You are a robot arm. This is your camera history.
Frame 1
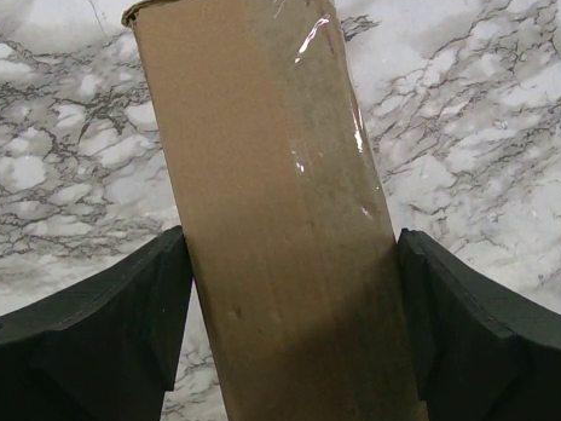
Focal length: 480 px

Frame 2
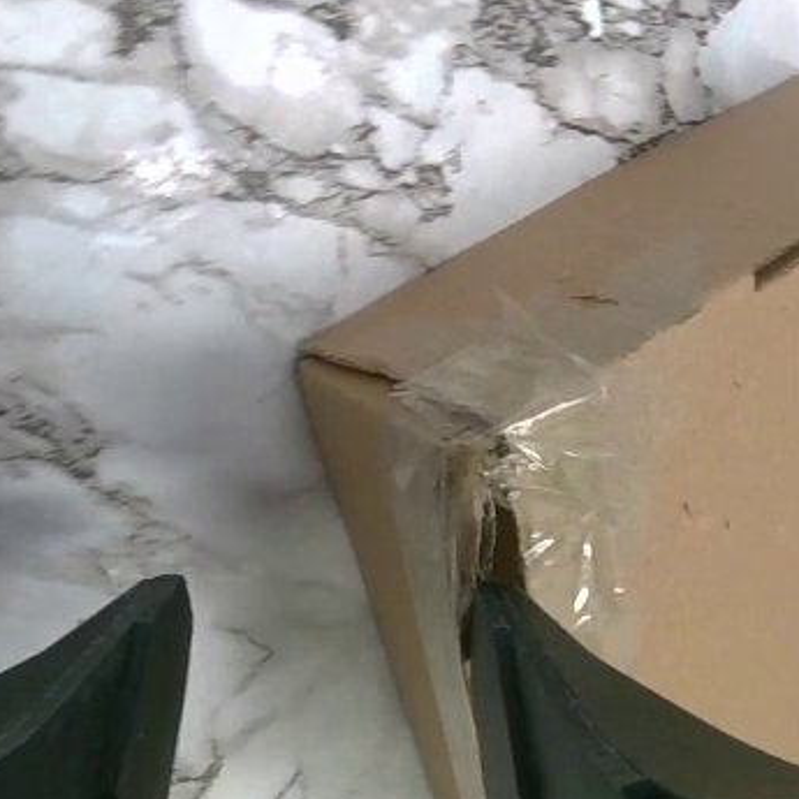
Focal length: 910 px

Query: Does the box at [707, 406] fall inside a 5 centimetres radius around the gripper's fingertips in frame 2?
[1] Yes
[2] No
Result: [2]
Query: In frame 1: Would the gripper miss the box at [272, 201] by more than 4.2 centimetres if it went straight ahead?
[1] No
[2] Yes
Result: [1]
